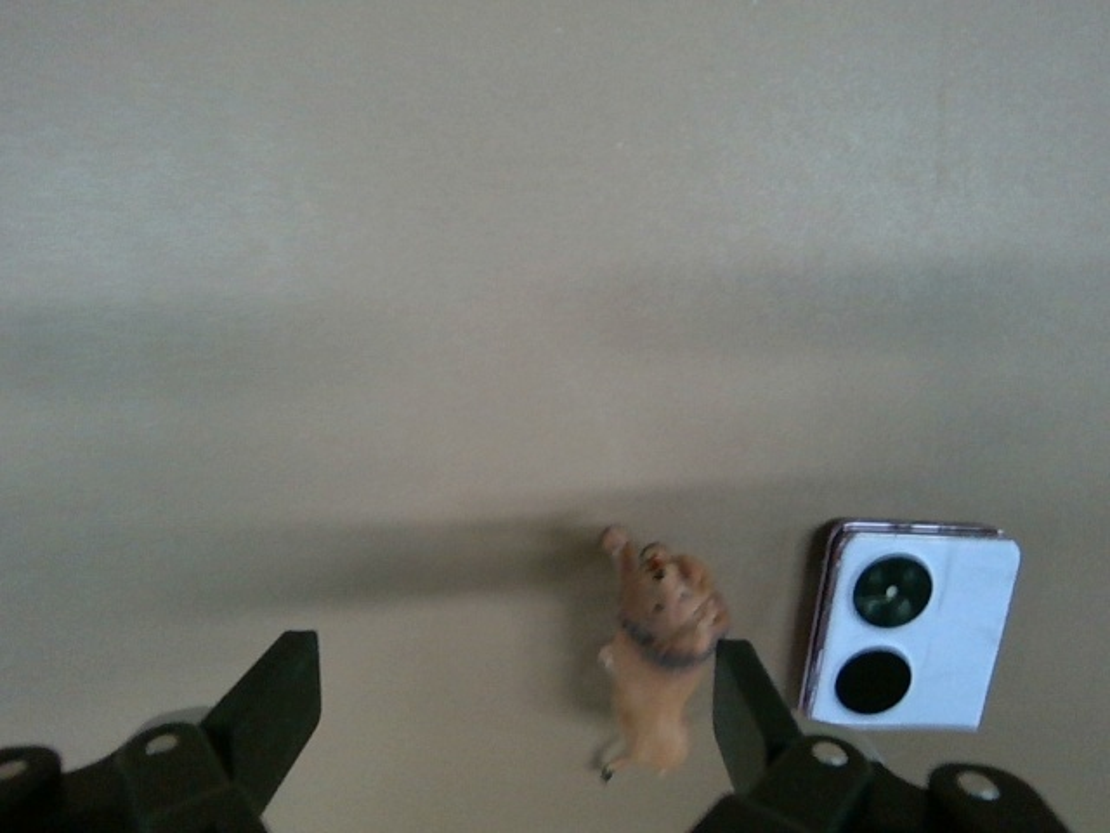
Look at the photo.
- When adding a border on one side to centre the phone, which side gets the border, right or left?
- Right.
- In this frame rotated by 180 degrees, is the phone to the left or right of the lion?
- Left.
